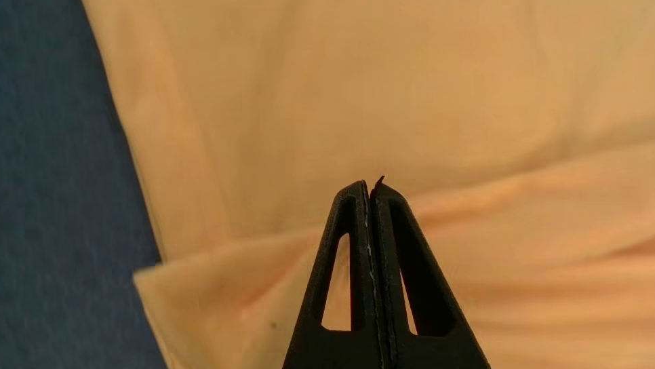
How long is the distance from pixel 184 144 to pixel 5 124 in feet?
0.17

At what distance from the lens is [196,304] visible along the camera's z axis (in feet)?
0.44

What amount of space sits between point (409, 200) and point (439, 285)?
0.195 ft

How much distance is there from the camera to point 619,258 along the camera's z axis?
15.5 cm

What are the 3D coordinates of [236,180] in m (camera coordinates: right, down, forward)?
(-0.030, -0.001, 0.145)

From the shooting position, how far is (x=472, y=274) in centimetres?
14.7

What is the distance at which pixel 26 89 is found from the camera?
0.428ft

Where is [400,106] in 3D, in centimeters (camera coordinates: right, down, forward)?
(2.4, -2.6, 14.8)

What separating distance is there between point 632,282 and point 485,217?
61 mm

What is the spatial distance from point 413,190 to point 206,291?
0.248 feet

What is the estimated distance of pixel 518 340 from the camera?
149 millimetres

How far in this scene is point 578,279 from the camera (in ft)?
0.50

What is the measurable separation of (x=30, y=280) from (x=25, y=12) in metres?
0.08

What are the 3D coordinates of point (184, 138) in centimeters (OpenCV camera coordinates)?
(-4.6, -1.5, 14.3)

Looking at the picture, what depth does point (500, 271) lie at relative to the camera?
14.8 centimetres

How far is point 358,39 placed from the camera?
14.9 cm

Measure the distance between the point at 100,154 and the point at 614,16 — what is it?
193 millimetres

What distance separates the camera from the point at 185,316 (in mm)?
134
